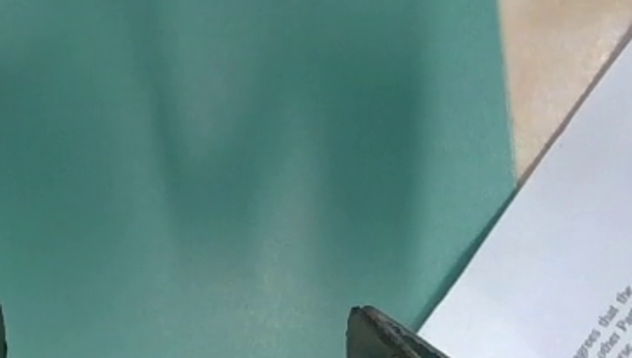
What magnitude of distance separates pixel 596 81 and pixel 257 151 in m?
0.09

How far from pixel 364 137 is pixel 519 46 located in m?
0.04

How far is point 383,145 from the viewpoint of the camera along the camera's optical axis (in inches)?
7.99

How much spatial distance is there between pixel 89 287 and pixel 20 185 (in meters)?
0.04

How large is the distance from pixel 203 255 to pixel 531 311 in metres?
0.09

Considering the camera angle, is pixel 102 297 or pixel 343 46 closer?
pixel 343 46

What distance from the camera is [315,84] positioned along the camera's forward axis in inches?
7.96

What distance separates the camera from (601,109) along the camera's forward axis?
19.5 centimetres

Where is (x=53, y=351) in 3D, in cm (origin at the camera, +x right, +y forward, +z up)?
(-8.3, 22.6, -5.4)

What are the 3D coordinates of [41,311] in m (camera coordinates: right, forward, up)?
(-0.086, 0.225, -0.041)

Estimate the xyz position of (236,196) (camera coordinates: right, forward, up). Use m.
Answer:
(-0.023, 0.210, -0.005)

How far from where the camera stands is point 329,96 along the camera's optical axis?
20.2 centimetres

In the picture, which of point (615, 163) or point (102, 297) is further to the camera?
point (102, 297)

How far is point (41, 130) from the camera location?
8.42 inches

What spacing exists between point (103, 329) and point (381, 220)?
0.295ft

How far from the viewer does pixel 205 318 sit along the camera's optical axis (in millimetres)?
218

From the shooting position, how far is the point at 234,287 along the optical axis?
215 millimetres

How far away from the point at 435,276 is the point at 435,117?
42 mm

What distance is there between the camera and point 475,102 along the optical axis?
7.81 inches

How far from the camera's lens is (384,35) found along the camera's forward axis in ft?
0.65
